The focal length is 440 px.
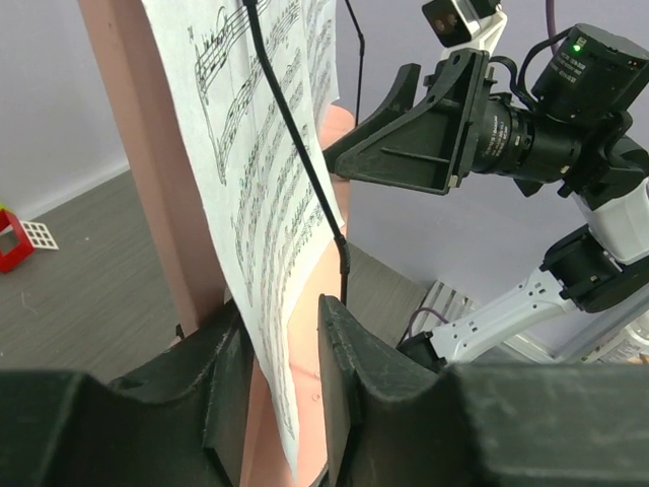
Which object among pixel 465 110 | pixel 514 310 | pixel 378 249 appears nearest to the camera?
pixel 465 110

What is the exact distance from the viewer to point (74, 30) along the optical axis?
0.71 meters

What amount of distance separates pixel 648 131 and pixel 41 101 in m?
0.97

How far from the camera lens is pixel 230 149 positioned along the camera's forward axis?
11.8cm

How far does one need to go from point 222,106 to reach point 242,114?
0.02 m

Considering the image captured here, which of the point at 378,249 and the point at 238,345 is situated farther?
the point at 378,249

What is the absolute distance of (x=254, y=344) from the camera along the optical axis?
0.436ft

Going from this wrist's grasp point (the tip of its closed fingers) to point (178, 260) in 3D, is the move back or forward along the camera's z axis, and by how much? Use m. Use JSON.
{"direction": "back", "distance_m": 0.047}

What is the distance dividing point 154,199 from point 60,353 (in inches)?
27.28

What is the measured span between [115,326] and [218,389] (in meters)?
0.72

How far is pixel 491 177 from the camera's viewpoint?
82.8cm

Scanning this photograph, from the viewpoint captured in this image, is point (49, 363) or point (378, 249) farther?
point (378, 249)

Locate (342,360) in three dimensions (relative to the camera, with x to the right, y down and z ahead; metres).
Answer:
(0.003, 0.023, 0.087)

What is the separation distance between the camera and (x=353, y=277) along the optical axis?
950 mm

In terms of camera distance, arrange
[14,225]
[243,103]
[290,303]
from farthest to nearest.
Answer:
[14,225] > [290,303] > [243,103]

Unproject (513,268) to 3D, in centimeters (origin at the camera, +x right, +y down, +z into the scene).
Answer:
(37.7, 5.0, 90.7)

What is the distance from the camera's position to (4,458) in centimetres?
2.8

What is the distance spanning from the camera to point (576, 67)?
0.33m

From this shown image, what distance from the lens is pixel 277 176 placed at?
18.7 centimetres

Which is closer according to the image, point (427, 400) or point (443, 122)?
point (427, 400)

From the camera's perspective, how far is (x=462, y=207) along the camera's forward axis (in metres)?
0.89

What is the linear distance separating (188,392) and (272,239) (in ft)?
0.42

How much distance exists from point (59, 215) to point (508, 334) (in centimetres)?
82.6

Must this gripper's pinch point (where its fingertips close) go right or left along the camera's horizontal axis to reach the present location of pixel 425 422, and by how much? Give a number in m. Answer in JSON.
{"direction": "right", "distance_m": 0.023}

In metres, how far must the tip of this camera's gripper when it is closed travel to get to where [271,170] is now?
0.06

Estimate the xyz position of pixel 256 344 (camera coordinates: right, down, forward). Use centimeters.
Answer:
(-2.2, 3.1, 13.6)

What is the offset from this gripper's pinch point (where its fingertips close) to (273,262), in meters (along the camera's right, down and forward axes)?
(-0.010, -0.010, 0.048)
